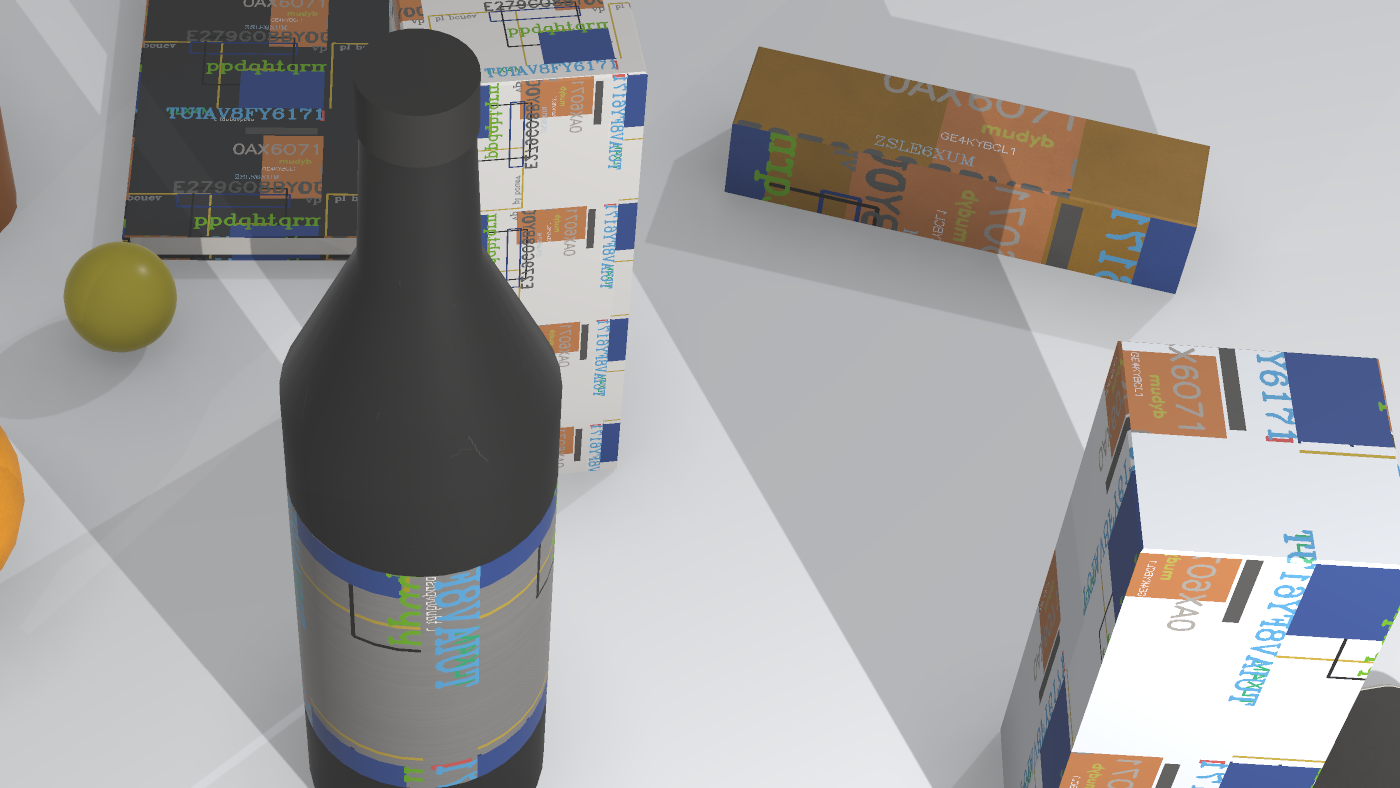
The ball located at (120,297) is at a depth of 0.907 m.
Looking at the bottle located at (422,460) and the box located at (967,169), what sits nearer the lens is the bottle.
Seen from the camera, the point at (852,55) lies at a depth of 1.066 m.
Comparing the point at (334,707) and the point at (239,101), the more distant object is the point at (239,101).
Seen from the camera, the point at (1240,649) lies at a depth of 0.693 m.
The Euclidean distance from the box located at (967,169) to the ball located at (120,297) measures 0.316 m.
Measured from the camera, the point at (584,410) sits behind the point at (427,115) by 0.290 m.
